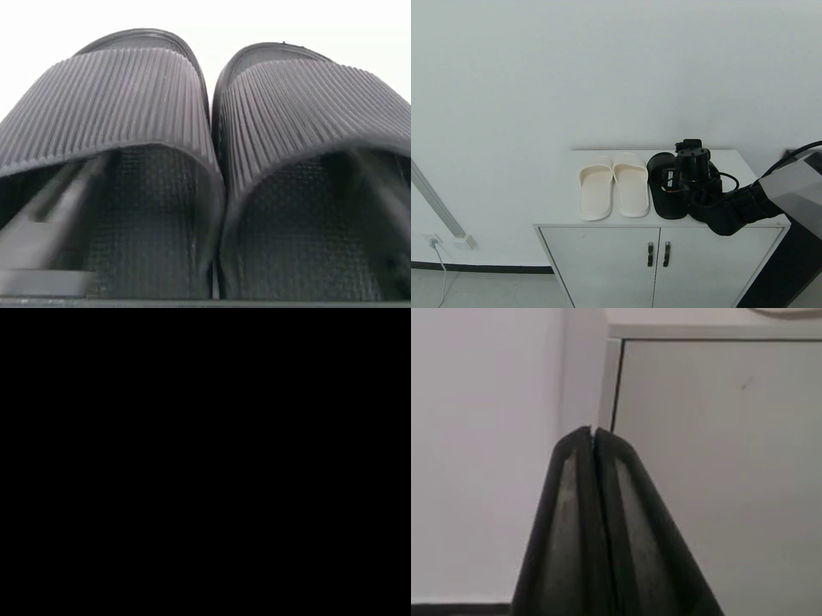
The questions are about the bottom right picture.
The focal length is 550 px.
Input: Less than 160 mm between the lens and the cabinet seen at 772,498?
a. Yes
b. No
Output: b.
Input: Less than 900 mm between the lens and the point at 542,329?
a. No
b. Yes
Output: b.
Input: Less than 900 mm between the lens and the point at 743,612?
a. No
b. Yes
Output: b.
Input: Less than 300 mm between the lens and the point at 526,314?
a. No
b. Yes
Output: a.
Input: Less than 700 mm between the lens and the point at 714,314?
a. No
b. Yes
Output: b.
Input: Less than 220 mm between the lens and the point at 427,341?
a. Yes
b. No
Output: b.
